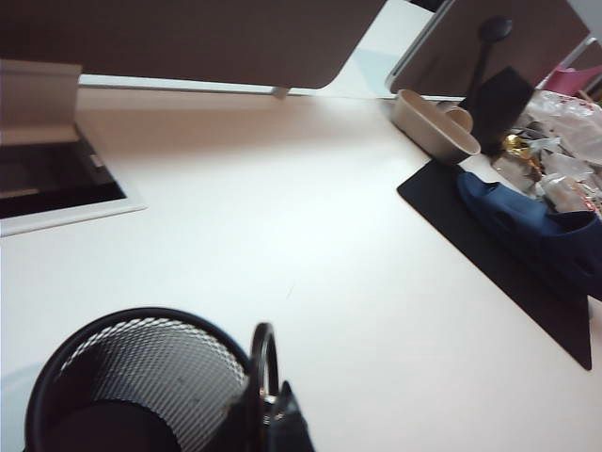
Prompt: Camera-to-pixel (265, 17) range?
a) 70.3 centimetres
b) 47.6 centimetres
Response: b

Prompt: From the camera, how far is the beige tray @ (435, 124)?
a) 318.9 centimetres
b) 85.5 centimetres
c) 165.1 centimetres
Response: b

Prompt: Seen from the camera, which is farther off, pixel (73, 412) or pixel (496, 325)?
a) pixel (496, 325)
b) pixel (73, 412)
Response: a

Prompt: Give me the difference in range between pixel (365, 190) and pixel (16, 228), the first being farther.
a) 17.3 centimetres
b) 5.7 centimetres
c) 30.1 centimetres
d) 9.9 centimetres
Response: c

Prompt: Looking at this photo, what's the depth of pixel (360, 76)?
a) 194.5 centimetres
b) 91.0 centimetres
Response: b

Prompt: How far does pixel (99, 239) lie from the point of view of this shot?
a) 54.5 centimetres
b) 31.5 centimetres
Response: b

Prompt: Report the point-to-point distance between the beige tray @ (435, 124) and pixel (265, 17).
a) 48.3 centimetres
b) 14.4 centimetres
c) 26.4 centimetres
d) 88.4 centimetres
Response: a

Prompt: Give the 3D distance separating pixel (16, 228) and pixel (360, 76).
a) 155.7 centimetres
b) 76.4 centimetres
Response: b

